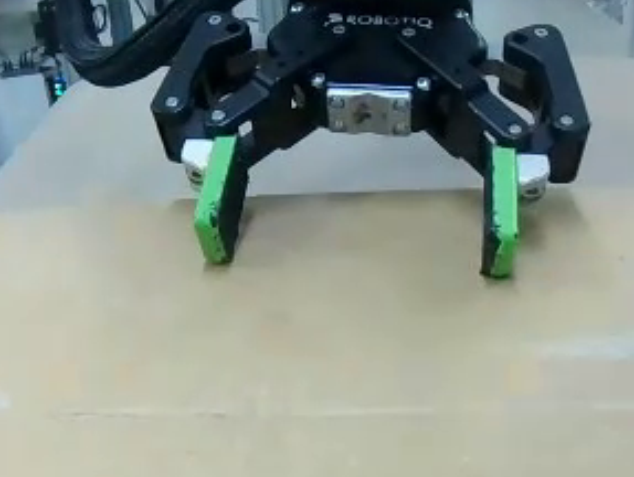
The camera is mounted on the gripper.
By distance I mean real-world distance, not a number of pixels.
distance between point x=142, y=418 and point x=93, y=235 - 10.5 cm.
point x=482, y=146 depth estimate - 26.9 cm.
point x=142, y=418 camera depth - 20.2 cm.
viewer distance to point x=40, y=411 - 20.6 cm.
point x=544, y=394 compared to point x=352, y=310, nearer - Point x=544, y=394.
